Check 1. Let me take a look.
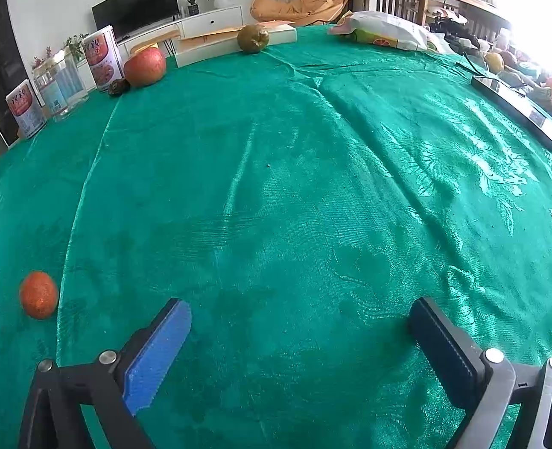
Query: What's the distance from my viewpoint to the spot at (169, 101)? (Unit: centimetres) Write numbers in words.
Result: Twenty-seven centimetres
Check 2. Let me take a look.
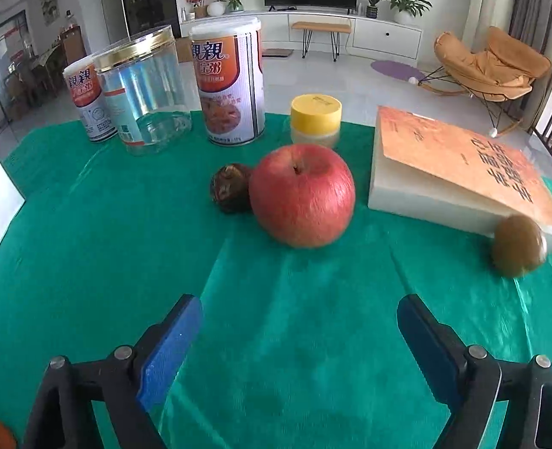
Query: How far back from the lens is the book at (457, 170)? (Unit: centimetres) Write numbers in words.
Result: Sixteen centimetres
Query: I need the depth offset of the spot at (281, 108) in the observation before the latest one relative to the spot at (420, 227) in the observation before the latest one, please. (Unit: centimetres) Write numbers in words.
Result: Nine centimetres
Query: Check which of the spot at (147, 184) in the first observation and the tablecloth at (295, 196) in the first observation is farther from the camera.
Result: The spot at (147, 184) in the first observation
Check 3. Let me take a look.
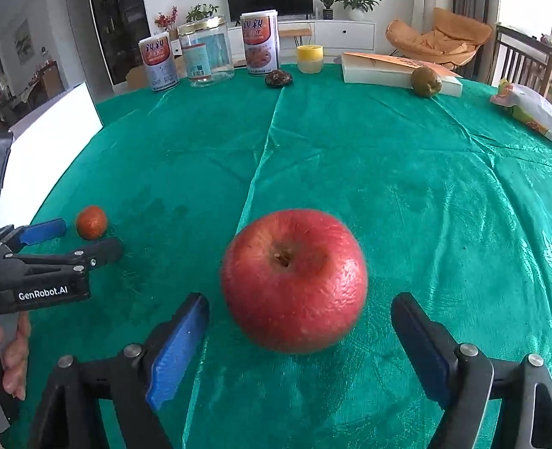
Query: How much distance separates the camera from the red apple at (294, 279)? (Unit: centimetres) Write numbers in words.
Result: Nine centimetres
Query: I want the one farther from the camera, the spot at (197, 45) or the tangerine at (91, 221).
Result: The spot at (197, 45)
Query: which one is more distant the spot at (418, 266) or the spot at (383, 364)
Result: The spot at (418, 266)
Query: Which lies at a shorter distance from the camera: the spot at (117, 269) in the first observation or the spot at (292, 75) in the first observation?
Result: The spot at (117, 269) in the first observation
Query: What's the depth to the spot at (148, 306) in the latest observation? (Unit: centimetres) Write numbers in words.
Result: Fifteen centimetres
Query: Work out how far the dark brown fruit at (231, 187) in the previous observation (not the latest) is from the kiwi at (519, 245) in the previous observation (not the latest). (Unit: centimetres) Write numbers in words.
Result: Twenty-one centimetres
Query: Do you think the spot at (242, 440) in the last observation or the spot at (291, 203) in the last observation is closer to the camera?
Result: The spot at (242, 440) in the last observation
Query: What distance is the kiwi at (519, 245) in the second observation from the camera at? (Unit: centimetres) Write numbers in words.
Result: Twelve centimetres
